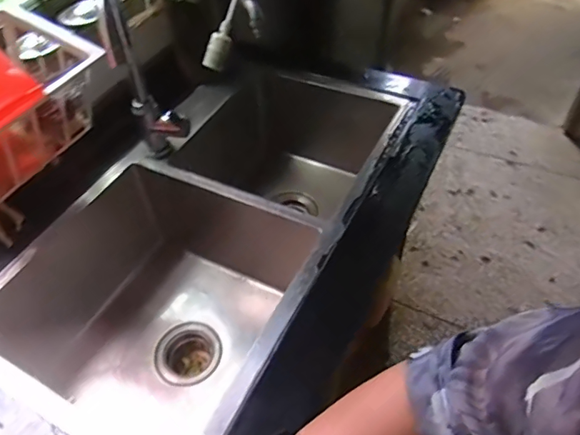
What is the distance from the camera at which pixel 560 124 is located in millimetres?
1914

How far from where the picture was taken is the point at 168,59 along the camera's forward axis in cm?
93.2

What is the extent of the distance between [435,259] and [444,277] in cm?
6.6

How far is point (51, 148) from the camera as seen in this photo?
0.67 meters

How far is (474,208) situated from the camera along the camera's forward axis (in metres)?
1.67

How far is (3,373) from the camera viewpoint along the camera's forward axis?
1.836 feet

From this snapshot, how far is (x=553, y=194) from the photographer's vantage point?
166.9cm

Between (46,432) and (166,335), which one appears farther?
(166,335)

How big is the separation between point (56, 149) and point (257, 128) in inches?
19.12

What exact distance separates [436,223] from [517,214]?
0.27 metres

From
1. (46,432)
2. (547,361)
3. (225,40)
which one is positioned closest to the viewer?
(547,361)

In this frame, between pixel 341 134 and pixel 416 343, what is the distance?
0.67m

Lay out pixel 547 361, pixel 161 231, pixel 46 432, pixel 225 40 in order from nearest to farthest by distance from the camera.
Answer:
pixel 547 361, pixel 46 432, pixel 225 40, pixel 161 231

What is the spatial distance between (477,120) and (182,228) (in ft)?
4.85

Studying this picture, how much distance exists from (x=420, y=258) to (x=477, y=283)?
17.7cm

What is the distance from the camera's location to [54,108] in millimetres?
624

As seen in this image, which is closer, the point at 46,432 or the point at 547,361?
the point at 547,361

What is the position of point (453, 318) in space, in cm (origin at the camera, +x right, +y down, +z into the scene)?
(45.8, 28.6, 139.6)

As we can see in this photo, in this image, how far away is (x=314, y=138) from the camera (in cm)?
104.3

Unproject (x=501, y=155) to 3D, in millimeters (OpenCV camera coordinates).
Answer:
(774, -230, 1837)

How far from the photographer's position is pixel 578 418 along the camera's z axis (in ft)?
0.70

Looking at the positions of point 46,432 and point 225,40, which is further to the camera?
point 225,40

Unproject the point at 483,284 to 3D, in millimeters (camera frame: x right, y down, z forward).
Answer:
(570, 198, 1470)
